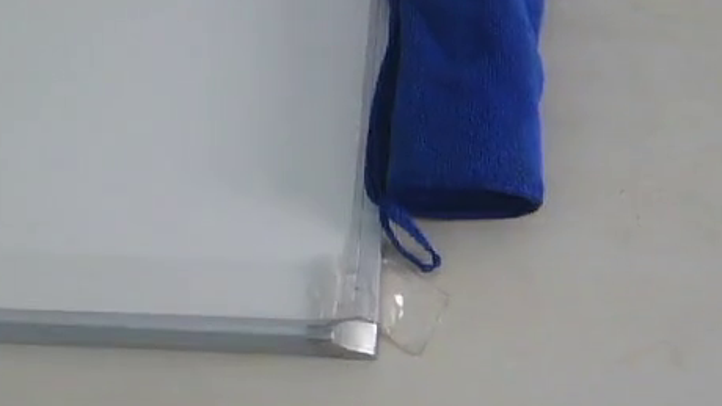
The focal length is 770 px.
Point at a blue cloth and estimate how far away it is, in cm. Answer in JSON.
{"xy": [454, 151], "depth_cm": 32.5}
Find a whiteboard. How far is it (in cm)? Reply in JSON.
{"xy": [143, 134], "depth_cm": 37.8}
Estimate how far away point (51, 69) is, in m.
0.392
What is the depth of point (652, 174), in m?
0.350
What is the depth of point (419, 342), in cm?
34.3
